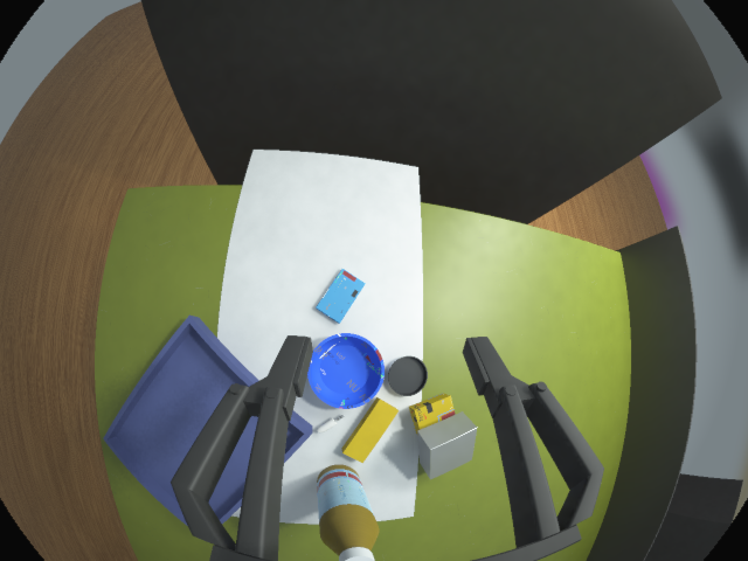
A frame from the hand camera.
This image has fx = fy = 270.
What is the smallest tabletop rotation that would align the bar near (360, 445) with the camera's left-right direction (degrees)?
57°.
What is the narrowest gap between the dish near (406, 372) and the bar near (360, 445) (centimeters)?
1.8cm.
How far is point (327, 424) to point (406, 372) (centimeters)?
12.5cm.
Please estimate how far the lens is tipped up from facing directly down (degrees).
18°.
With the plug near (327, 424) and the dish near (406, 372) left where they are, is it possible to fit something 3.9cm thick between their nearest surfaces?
Yes.
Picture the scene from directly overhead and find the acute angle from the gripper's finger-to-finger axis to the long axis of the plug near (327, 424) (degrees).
34°.
